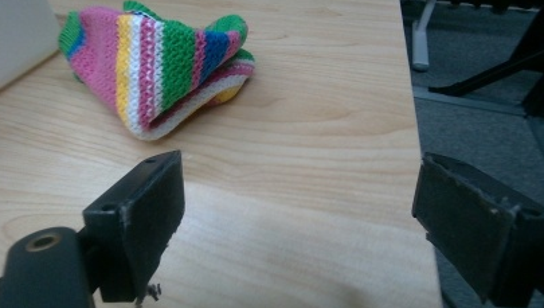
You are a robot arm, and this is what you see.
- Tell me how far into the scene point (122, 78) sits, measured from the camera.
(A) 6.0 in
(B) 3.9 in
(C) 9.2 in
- (A)
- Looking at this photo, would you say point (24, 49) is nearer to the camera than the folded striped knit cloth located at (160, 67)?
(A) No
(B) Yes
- (A)
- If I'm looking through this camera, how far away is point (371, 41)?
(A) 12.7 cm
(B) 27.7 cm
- (B)
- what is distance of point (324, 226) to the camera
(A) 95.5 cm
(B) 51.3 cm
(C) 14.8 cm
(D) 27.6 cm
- (C)
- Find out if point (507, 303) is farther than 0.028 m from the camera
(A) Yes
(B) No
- (A)
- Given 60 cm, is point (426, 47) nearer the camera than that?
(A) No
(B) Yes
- (A)
